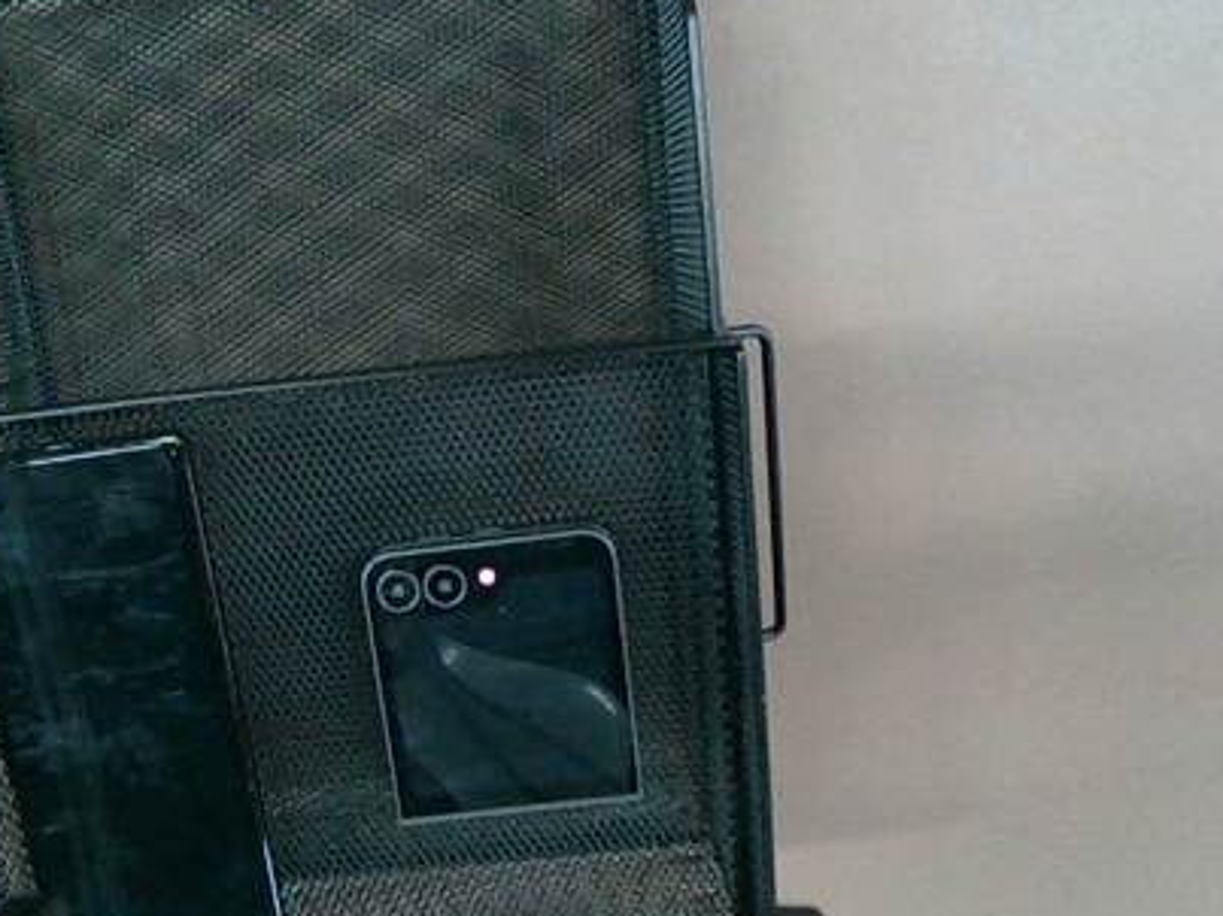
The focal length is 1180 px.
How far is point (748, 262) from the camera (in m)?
0.45
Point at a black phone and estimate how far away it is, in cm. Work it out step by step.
Pixel: (80, 544)
Edge pixels: (1, 724), (230, 677)
Size in pixels = √((230 − 1)² + (724 − 677)²) = 234 px
Real size ≈ 7.0 cm
Depth = focal length × real size / size in pixels = 1180 × 7.0 / 234 = 35.3 cm
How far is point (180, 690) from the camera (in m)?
0.34
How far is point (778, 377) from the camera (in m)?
0.46
